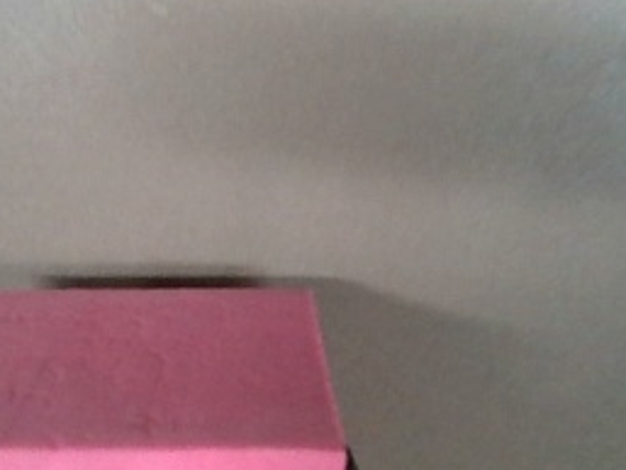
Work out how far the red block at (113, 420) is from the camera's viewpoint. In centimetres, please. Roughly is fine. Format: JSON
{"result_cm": 13}
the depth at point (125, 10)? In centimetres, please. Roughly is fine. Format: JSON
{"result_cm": 18}
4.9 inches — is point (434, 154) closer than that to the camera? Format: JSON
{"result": false}
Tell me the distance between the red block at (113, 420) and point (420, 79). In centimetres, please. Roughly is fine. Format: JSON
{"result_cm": 9}
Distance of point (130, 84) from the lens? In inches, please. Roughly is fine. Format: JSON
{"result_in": 7}
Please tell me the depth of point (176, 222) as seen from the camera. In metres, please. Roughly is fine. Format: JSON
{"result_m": 0.19}
